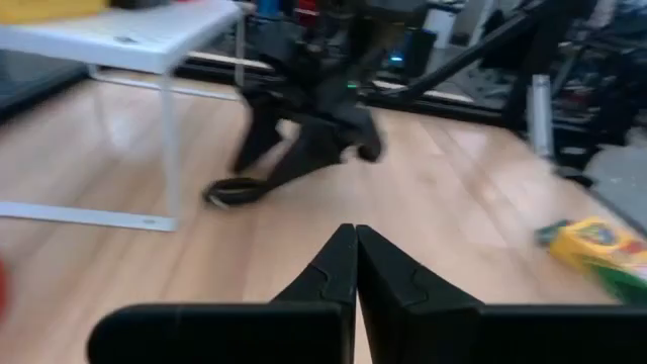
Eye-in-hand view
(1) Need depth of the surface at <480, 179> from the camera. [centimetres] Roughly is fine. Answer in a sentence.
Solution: In camera coordinates, the surface at <480, 179> has a depth of 43 centimetres.
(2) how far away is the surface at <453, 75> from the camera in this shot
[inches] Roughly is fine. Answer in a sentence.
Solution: Measured from the camera, the surface at <453, 75> is 23 inches away.
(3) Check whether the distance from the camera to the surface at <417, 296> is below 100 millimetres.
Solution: yes
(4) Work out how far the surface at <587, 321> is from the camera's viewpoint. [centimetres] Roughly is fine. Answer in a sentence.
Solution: Relative to the camera, the surface at <587, 321> sits at a depth of 3 centimetres.
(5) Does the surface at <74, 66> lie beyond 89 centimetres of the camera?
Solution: no
